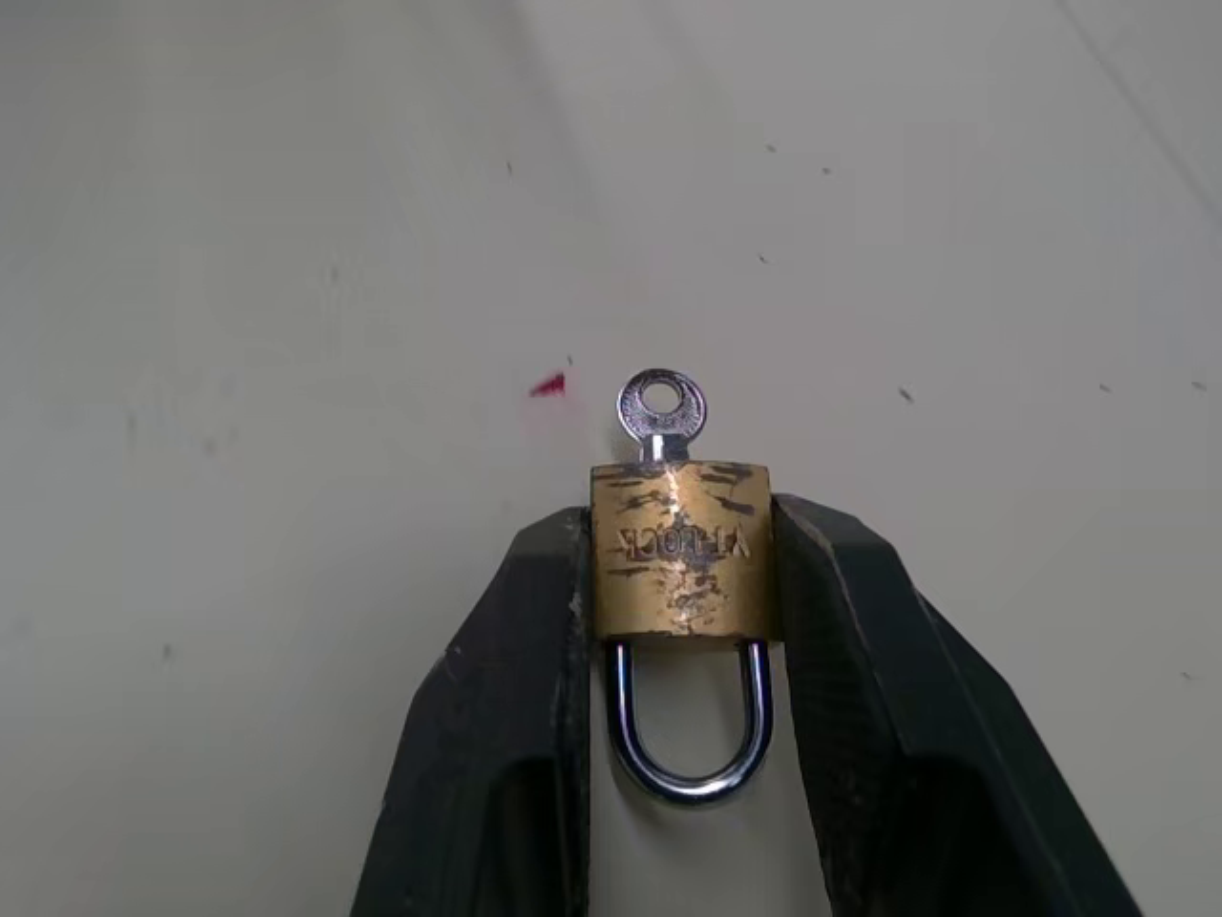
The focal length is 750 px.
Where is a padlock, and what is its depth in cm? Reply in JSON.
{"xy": [680, 524], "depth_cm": 9.2}
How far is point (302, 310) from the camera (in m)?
0.118
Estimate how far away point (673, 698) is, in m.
0.103
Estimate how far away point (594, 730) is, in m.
0.097
